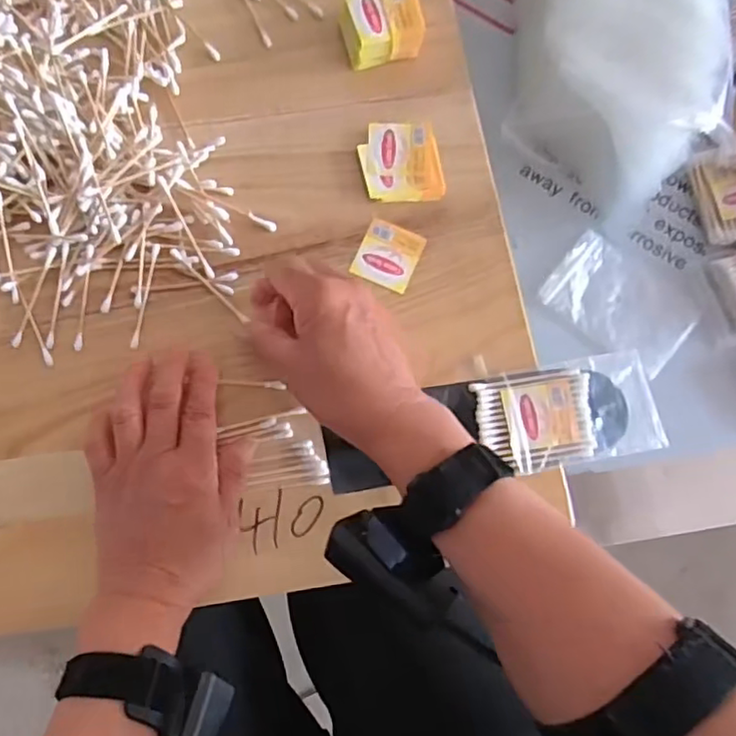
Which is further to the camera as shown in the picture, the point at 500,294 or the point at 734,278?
the point at 734,278

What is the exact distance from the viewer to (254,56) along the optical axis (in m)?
0.453

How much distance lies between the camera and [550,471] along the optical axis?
412mm

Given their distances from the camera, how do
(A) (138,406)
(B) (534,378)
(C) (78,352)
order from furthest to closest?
(B) (534,378), (C) (78,352), (A) (138,406)

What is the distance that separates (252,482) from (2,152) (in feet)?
0.868

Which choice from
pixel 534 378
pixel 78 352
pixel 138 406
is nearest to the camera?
pixel 138 406

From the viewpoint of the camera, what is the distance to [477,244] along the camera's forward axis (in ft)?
1.452

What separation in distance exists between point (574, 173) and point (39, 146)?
15.50 inches

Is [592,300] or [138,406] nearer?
[138,406]

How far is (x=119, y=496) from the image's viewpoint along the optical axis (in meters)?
0.337

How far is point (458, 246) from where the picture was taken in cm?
44.1

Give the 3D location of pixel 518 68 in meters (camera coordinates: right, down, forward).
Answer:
(0.108, -0.226, 0.527)

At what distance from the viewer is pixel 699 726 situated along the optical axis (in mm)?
226

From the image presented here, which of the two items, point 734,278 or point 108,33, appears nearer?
point 108,33

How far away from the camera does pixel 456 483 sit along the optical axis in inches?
11.57

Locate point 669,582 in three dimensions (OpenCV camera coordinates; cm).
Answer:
(43.7, 32.7, 98.7)

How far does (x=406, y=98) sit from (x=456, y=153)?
5.3cm

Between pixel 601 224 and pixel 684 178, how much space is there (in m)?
0.071

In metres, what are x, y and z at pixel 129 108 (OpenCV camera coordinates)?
(-0.166, -0.176, 0.421)

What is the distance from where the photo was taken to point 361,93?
0.454 metres

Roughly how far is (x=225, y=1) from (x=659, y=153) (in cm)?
31.7

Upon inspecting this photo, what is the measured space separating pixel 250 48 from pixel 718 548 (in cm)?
93.5

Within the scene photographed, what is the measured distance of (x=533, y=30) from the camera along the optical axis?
0.504 m
